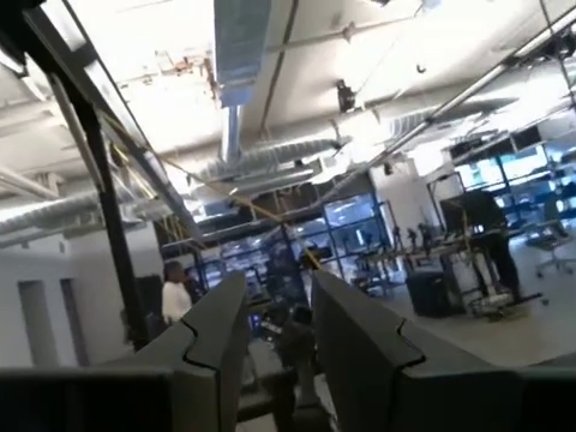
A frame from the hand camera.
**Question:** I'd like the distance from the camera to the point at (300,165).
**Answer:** The depth is 18.8 feet.

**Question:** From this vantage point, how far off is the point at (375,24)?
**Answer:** Depth: 11.8 feet.

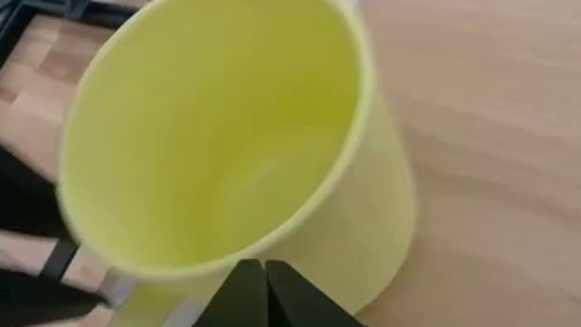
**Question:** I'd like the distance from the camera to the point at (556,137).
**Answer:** The depth is 0.6 feet.

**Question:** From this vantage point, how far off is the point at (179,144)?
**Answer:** Depth: 0.6 feet.

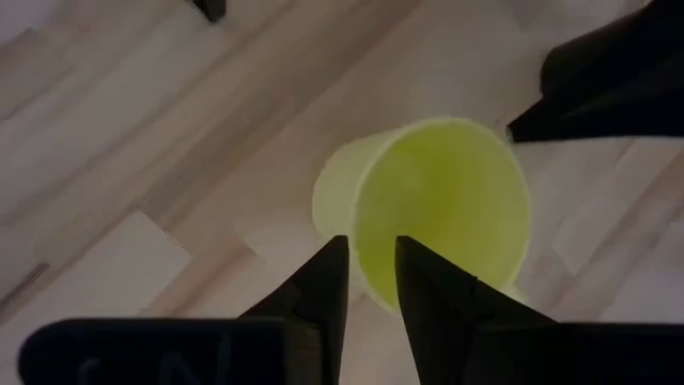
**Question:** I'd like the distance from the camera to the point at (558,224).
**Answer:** The depth is 0.9 feet.

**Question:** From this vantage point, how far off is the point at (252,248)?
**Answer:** Depth: 0.7 feet.

